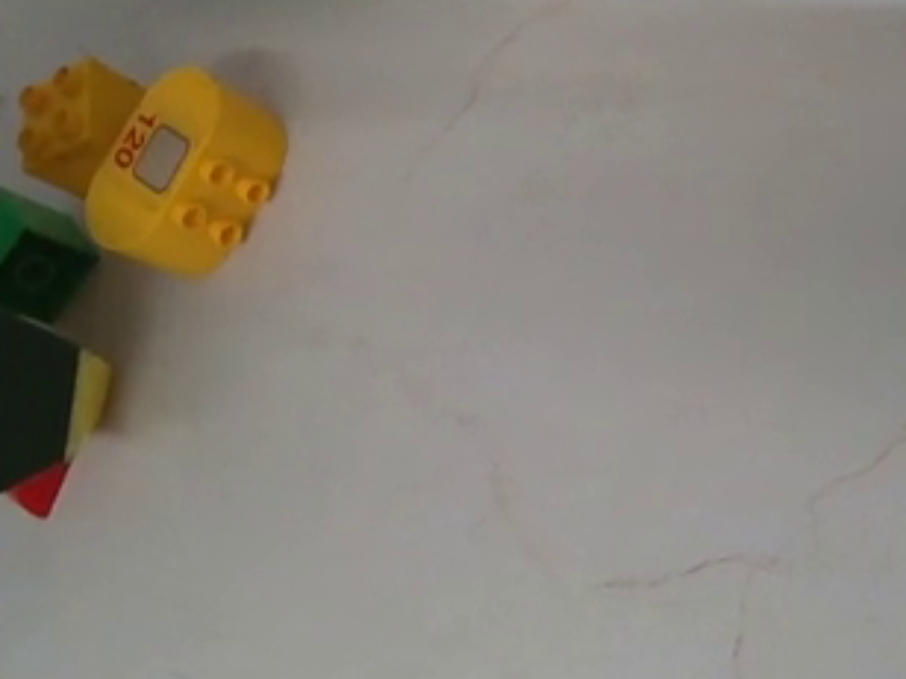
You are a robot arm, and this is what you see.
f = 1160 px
Cutting the photo along a vertical line between the small green brick at column 30, row 257 and the yellow lego at column 189, row 174, which half, left or right, would the small green brick at column 30, row 257 end up in? left
Which way, right or left, would the small green brick at column 30, row 257 travel in the picture if someone kicked it straight at the yellow lego at column 189, row 174? right
